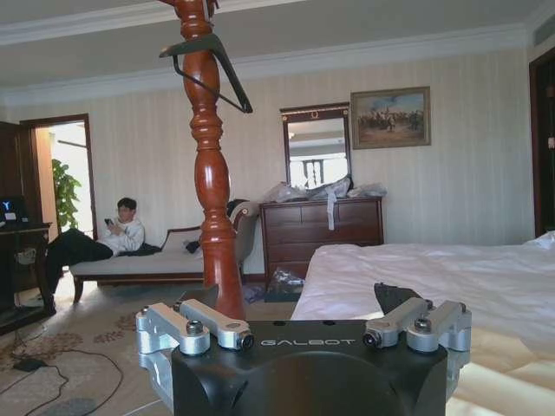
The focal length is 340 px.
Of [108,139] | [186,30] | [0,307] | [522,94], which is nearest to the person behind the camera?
[186,30]

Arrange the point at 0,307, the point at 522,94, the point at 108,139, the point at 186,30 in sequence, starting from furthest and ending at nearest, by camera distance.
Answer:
the point at 108,139
the point at 522,94
the point at 0,307
the point at 186,30

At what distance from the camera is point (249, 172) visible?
12.703 ft

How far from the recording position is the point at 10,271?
2.960 meters

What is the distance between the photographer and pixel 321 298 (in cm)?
92.7

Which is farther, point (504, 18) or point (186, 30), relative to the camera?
point (504, 18)

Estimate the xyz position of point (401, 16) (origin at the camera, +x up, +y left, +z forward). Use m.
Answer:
(1.798, -1.116, 3.101)

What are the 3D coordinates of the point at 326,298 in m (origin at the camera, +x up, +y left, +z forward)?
(-0.232, -0.128, 0.918)

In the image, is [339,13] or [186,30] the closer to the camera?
[186,30]

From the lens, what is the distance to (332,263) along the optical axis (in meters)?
1.427

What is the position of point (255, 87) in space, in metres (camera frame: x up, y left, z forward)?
(1.397, 0.265, 3.828)

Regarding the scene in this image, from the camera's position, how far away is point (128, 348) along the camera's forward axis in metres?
2.194

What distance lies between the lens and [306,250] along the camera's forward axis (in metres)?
3.321

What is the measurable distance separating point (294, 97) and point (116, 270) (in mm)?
2589

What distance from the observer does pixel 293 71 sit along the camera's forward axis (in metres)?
3.761

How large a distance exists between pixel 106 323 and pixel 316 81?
10.220 ft

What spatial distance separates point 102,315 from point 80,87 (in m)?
2.850

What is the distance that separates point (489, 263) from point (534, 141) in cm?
294.0

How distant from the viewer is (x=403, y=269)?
1233 mm

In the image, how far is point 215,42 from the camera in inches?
28.82

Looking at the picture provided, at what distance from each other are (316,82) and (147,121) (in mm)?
2020

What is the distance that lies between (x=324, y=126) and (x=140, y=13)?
201.6 centimetres

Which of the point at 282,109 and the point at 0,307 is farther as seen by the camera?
the point at 282,109
